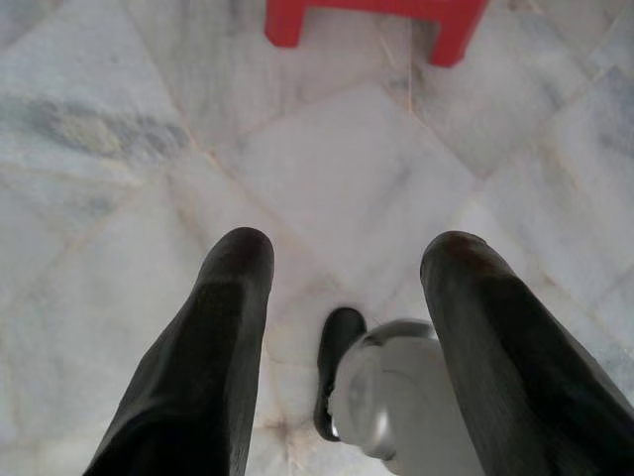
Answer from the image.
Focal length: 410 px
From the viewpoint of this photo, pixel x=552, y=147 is sixty-nine centimetres away.
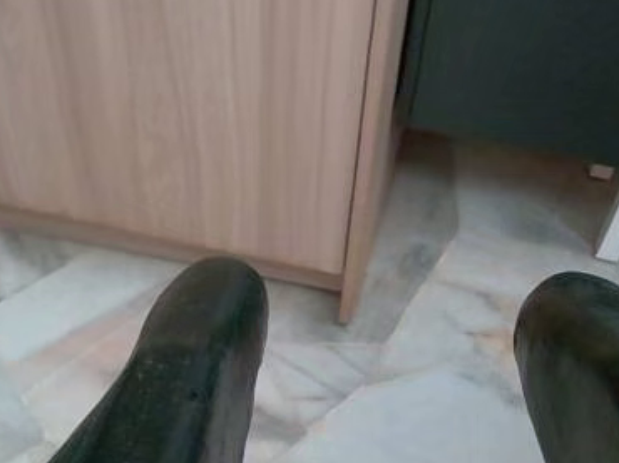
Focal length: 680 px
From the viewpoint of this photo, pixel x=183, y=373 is seven centimetres away.
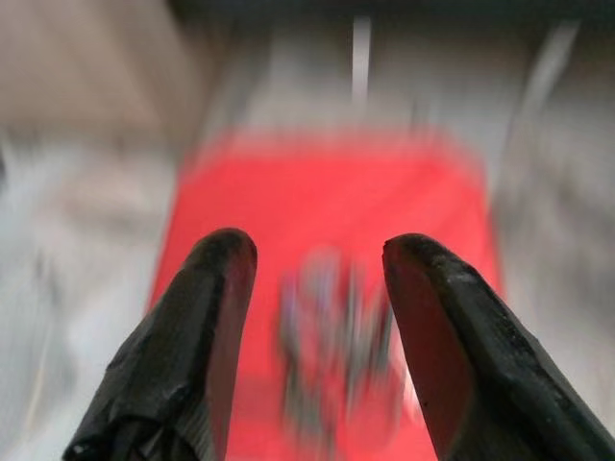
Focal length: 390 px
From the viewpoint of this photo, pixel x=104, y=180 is ninety-two centimetres away.
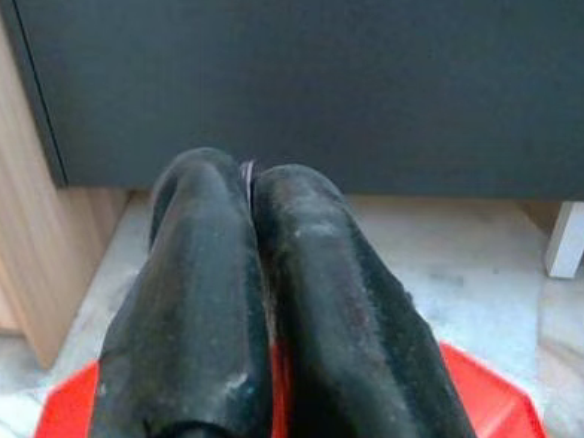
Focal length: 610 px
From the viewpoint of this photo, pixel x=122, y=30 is seventy centimetres away.
